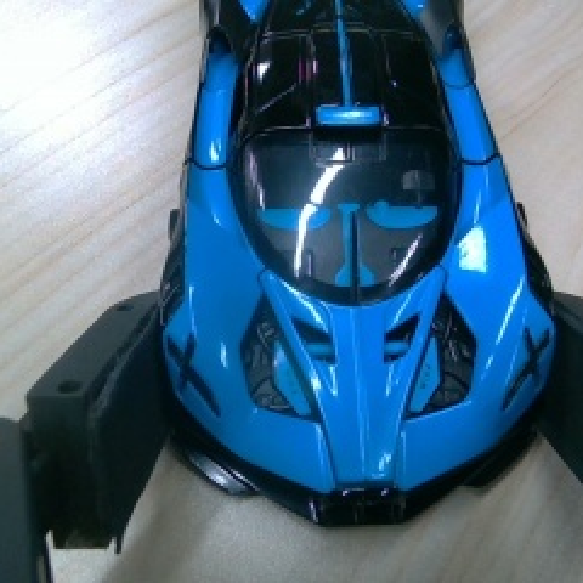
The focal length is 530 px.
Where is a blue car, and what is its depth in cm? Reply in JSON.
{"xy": [358, 292], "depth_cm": 7.9}
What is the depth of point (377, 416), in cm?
7.4
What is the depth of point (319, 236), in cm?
8.1
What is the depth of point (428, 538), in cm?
9.2
